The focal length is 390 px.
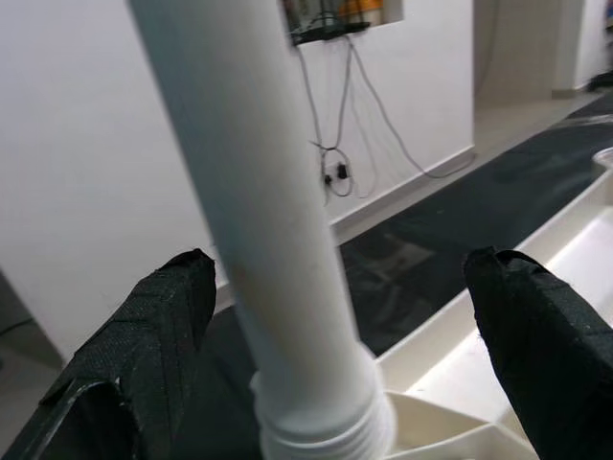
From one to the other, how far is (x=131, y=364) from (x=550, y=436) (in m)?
0.07

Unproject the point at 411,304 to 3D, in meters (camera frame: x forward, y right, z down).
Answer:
(0.263, 0.071, 0.053)

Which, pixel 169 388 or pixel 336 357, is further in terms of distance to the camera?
pixel 336 357

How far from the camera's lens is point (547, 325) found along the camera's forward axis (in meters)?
0.07

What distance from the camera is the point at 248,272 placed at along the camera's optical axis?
0.10 metres

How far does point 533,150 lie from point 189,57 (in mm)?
477

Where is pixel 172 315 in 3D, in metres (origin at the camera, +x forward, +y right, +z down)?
(0.075, -0.026, 0.017)

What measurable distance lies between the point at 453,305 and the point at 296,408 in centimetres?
14.5

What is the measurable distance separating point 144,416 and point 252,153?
0.06 metres

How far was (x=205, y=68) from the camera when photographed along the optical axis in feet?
0.28

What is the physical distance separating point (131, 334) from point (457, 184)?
1.328 ft

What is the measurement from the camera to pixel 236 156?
0.09 meters

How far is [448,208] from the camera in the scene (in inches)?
14.63

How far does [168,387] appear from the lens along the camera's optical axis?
73mm

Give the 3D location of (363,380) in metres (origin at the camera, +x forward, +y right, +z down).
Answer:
(0.134, 0.019, 0.054)

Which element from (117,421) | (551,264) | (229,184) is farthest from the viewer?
(551,264)

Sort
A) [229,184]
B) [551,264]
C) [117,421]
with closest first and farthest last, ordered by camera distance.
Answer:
[117,421] < [229,184] < [551,264]

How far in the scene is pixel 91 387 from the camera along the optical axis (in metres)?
0.06

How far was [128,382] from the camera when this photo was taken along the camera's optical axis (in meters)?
0.06

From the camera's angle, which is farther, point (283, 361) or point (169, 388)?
point (283, 361)

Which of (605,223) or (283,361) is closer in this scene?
(283,361)

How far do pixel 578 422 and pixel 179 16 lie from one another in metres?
0.11

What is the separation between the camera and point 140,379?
0.06 meters
